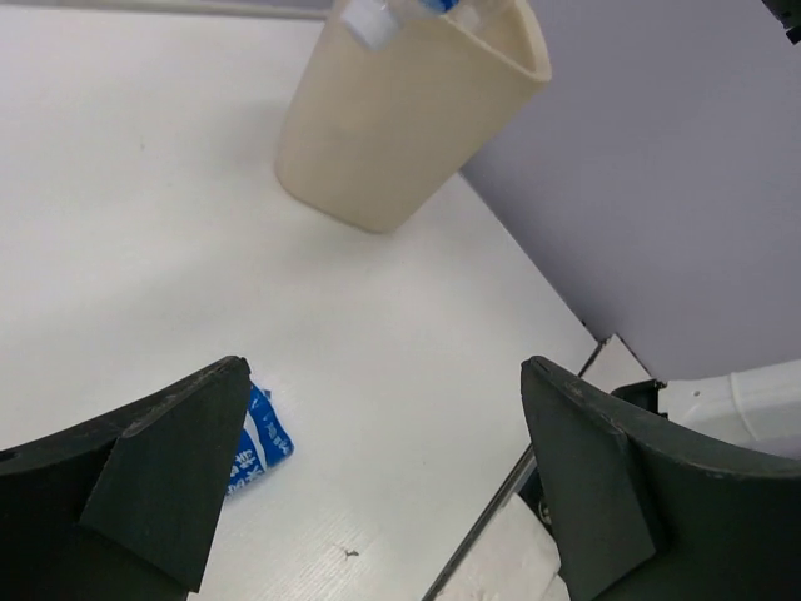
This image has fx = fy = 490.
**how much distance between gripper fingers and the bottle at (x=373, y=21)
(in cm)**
I'd put it at 35.7 centimeters.

